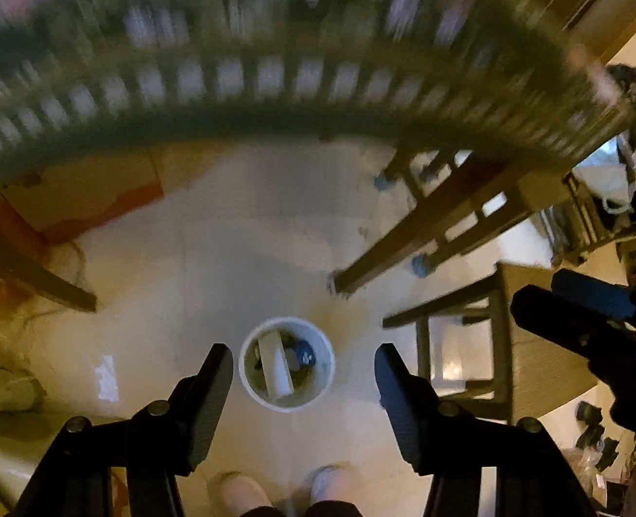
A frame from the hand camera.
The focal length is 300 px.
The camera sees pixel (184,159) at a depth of 30 inches.
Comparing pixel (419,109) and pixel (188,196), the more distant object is pixel (188,196).
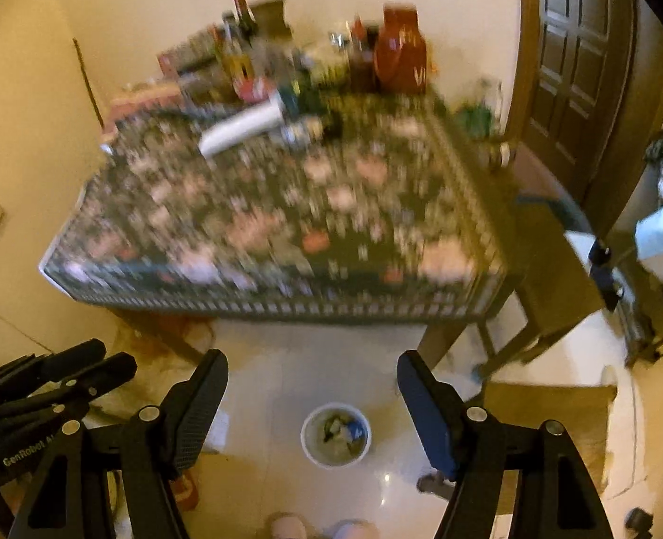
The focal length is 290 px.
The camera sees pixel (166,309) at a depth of 15 inches.
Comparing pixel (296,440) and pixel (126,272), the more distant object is pixel (296,440).
